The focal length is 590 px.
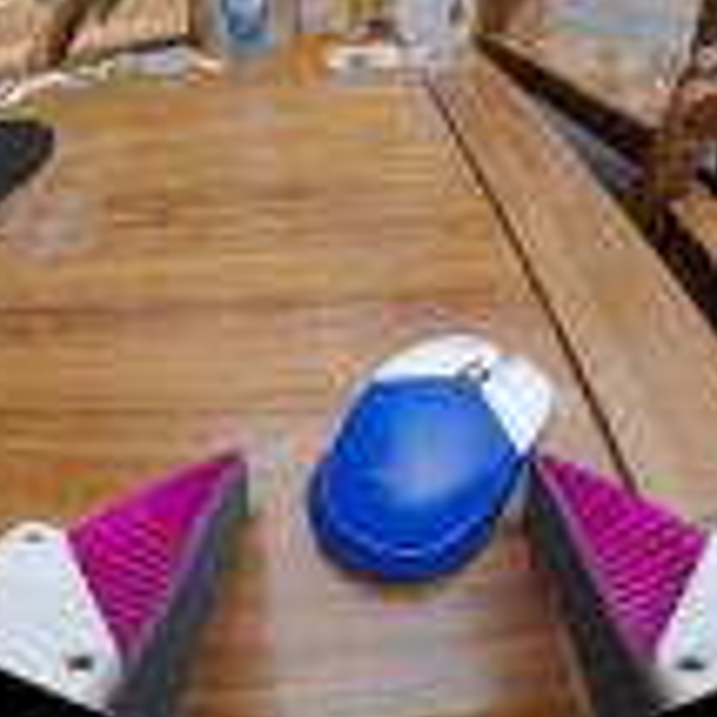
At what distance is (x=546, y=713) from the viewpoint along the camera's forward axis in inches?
5.76

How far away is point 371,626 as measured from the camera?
0.173 meters

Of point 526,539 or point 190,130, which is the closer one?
point 526,539

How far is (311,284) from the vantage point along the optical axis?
29.2 centimetres

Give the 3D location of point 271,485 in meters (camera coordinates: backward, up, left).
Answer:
(-0.211, -0.047, 0.032)

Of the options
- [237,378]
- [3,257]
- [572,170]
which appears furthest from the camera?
[572,170]

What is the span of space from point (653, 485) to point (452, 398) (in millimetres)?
87

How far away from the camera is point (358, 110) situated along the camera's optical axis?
44.8 centimetres

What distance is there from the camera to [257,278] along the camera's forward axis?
29.7 centimetres

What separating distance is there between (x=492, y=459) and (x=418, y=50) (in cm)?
49.3

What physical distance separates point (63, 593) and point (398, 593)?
0.383ft

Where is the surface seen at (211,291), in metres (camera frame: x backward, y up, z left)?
(-0.289, 0.032, 0.075)

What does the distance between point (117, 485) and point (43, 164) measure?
31.5 centimetres

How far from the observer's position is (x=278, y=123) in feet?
1.421

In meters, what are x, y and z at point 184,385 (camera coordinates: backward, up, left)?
(-0.245, -0.013, 0.074)

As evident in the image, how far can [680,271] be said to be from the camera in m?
0.644

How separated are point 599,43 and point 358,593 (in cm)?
141.1

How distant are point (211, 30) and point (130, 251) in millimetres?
810

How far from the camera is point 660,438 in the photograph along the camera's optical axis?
215 millimetres

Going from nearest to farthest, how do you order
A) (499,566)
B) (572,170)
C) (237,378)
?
(499,566)
(237,378)
(572,170)

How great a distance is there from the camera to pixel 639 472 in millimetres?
205

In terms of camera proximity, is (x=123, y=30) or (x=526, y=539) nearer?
(x=526, y=539)

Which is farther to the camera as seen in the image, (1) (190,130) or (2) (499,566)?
(1) (190,130)
